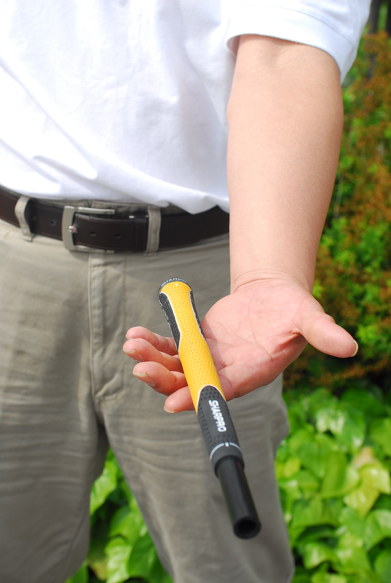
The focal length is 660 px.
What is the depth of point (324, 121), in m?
0.564
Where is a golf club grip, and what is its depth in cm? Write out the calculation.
Position in the image: (209, 404)
Opposite edges: (170, 280), (249, 537)
Apparent size = sqrt((249 - 170)**2 + (537 - 280)**2) = 269 px
Physical size ~ 19.2 cm
Distance from the camera = focal length * physical size / apparent size = 660 * 19.2 / 269 = 47.1 cm
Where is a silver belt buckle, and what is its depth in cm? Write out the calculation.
Position in the image: (71, 228)
Opposite edges: (70, 250), (86, 206)
Apparent size = sqrt((86 - 70)**2 + (250 - 206)**2) = 47 px
Physical size ~ 4.7 cm
Distance from the camera = focal length * physical size / apparent size = 660 * 4.7 / 47 = 66.0 cm
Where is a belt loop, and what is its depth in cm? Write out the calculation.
Position in the image: (153, 229)
Opposite edges: (151, 254), (155, 206)
Apparent size = sqrt((155 - 151)**2 + (254 - 206)**2) = 48 px
Physical size ~ 4.8 cm
Distance from the camera = focal length * physical size / apparent size = 660 * 4.8 / 48 = 66.0 cm
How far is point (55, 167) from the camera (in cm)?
63.7
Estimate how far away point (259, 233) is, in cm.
53.6
